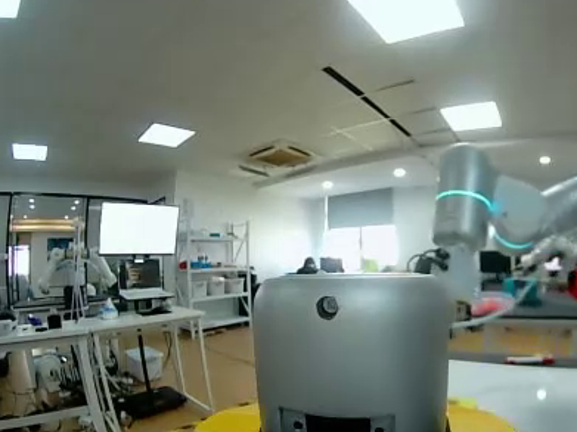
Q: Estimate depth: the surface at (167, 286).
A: Roughly 476.4 centimeters from the viewpoint.
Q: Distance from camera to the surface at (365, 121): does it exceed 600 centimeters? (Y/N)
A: N
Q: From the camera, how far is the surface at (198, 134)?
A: That's 373.4 centimeters.
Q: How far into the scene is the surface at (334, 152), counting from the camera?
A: It's about 445.9 centimeters away.
